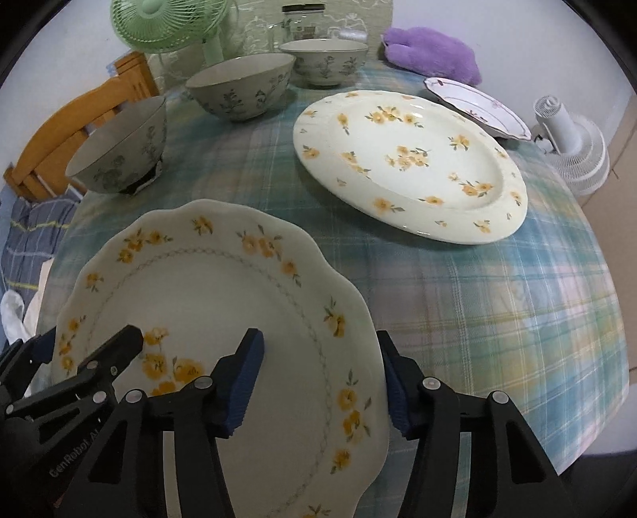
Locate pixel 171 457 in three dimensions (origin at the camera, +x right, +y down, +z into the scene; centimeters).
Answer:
(-8.3, 10.6, 9.2)

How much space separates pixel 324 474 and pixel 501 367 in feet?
0.407

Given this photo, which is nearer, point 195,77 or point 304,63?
point 195,77

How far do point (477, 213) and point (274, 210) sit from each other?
0.141 metres

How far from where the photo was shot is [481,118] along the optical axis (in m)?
0.251

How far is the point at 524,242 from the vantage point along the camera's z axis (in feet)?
0.517

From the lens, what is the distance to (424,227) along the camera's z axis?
0.124 meters

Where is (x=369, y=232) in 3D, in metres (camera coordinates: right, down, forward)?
(0.036, -0.028, 0.162)

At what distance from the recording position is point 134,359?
11.8 centimetres

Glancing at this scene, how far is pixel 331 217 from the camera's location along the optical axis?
16.9 centimetres

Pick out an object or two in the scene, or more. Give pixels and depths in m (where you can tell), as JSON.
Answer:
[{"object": "purple plush toy", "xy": [433, 52]}, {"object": "round yellow-flowered plate", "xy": [410, 159], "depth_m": 0.191}, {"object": "green desk fan", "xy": [167, 20]}, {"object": "small pink-patterned plate", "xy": [473, 104], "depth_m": 0.269}, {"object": "white fan", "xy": [573, 151]}]

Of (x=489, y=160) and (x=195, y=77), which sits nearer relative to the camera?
(x=489, y=160)

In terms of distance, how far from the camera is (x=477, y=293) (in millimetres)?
140

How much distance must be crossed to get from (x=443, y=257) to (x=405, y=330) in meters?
0.060

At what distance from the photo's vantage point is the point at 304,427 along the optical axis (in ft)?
0.330

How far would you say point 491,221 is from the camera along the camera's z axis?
126 mm

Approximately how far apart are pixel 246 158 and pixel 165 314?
0.153 meters

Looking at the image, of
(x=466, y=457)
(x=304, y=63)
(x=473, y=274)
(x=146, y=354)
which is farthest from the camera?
(x=304, y=63)
